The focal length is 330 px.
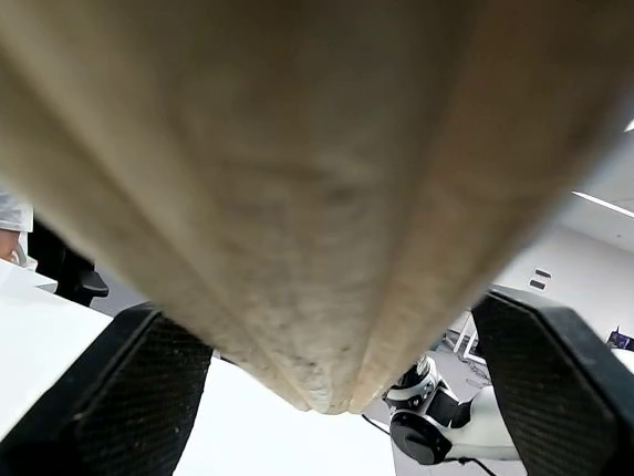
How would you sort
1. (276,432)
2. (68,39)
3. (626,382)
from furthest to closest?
(276,432)
(68,39)
(626,382)

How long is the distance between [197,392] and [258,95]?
0.211 feet

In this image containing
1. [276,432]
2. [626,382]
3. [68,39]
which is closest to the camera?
[626,382]

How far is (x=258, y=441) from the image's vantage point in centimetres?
45.5

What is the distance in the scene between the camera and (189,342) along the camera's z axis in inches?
2.66

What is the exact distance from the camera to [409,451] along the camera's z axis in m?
0.385

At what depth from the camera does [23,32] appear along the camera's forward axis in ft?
0.251

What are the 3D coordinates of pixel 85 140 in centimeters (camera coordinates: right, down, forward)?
(-4.6, -1.9, 7.2)

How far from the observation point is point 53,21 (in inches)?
2.84

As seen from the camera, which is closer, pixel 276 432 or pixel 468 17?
pixel 468 17

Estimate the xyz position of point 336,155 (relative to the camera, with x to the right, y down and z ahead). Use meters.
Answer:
(0.003, -0.013, 0.053)

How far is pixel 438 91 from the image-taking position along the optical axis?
5.3cm

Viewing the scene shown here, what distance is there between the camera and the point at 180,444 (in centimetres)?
7.3

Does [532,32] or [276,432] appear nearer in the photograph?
[532,32]

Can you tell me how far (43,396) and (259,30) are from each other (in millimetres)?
70

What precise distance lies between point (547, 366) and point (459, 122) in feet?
0.156

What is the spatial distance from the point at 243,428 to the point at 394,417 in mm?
221

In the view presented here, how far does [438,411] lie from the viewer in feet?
1.256

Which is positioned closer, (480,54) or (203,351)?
(480,54)

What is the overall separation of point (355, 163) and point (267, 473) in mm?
475

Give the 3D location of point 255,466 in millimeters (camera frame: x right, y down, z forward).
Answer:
(-79, 292, 409)

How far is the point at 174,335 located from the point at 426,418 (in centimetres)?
40.5

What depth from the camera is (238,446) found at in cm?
43.2
